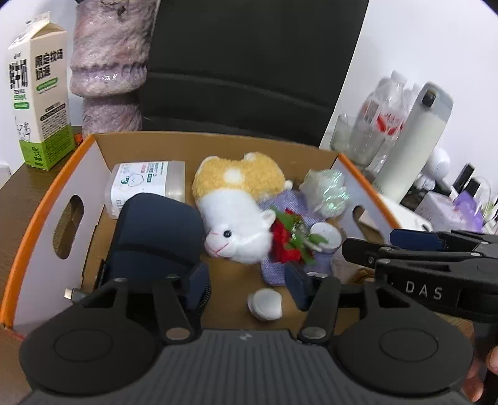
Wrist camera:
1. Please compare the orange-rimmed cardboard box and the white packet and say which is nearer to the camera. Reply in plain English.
That would be the orange-rimmed cardboard box.
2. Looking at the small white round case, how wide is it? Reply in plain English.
I'd say 1.1 inches.
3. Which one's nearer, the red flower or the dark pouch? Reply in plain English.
The dark pouch.
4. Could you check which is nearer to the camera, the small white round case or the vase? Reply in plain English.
The small white round case, by the look of it.
